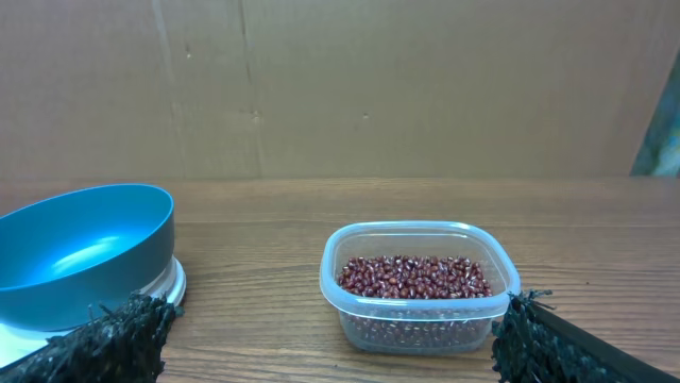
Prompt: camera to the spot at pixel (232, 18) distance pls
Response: 0.544 m

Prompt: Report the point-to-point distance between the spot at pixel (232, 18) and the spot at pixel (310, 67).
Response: 0.144 m

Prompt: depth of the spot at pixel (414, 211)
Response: 0.518 m

